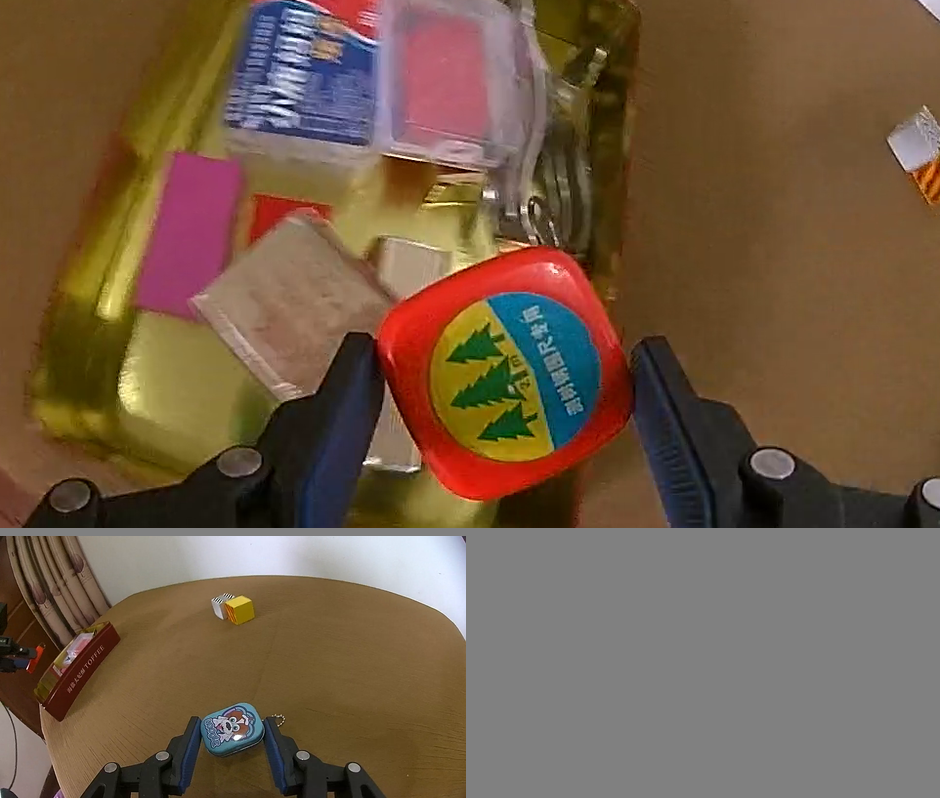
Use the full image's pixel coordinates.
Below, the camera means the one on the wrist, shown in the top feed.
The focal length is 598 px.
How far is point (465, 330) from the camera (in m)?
0.11
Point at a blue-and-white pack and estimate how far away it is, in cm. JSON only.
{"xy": [306, 88], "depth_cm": 21.1}
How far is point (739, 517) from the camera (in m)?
0.07
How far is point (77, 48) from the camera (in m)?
0.23
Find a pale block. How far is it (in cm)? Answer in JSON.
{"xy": [291, 302], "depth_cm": 15.4}
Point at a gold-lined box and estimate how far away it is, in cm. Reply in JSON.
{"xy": [174, 391], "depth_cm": 19.4}
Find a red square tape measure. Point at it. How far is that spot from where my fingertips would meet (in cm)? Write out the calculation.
Where the fingertips would meet: at (504, 337), depth ≈ 13.1 cm
Red square tape measure: at (506, 376), depth ≈ 11.0 cm
Forward = object depth - fingertip depth = 11.0 - 13.1 = -2.1 cm
Right of the fingertips ≈ 0.1 cm
Down from the fingertips ≈ 0.3 cm
Straight-line distance = √(forward² + right² + down²) = √((-2.1)² + 0.1² + 0.3²) = 2.1 cm
